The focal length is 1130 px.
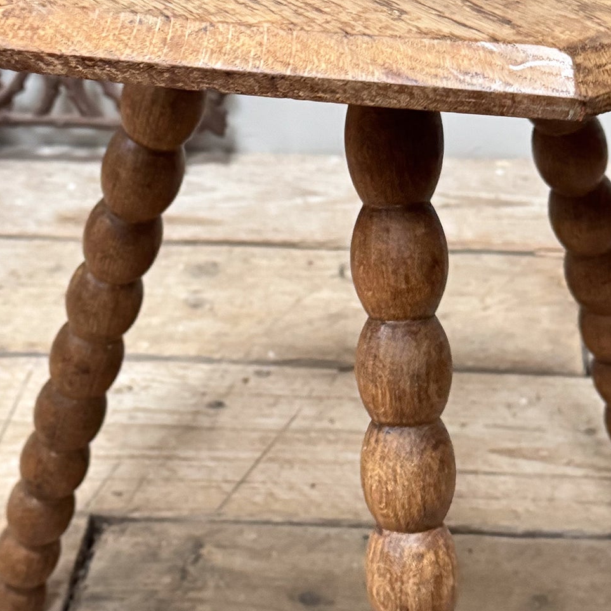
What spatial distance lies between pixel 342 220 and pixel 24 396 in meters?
0.42

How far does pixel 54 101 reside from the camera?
4.64ft

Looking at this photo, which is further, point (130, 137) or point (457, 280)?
point (457, 280)

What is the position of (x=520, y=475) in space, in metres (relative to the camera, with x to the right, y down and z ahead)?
(0.18, 0.14, 0.92)

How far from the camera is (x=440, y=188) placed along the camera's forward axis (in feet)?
4.38

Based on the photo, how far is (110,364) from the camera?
75 cm

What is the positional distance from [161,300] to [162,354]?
0.09m

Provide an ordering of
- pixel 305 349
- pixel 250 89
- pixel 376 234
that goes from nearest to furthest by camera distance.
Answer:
pixel 250 89 → pixel 376 234 → pixel 305 349

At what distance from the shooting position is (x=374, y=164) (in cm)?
49

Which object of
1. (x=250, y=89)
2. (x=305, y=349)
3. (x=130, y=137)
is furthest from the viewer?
(x=305, y=349)

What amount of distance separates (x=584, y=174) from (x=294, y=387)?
41 centimetres

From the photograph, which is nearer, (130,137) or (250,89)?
(250,89)

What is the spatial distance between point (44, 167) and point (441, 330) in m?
0.98

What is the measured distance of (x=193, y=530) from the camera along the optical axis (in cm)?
88

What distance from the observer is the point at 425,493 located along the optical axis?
508mm

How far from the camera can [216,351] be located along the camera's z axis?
109cm

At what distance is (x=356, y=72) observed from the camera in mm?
355

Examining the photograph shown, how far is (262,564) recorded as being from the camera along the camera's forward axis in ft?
2.80

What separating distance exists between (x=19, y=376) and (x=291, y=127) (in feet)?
1.71

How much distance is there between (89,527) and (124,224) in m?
0.30

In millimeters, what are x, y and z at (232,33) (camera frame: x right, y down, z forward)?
(-23, -88, 369)

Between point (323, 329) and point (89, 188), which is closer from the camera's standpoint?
point (323, 329)

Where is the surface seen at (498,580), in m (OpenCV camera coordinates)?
(0.14, 0.20, 0.83)
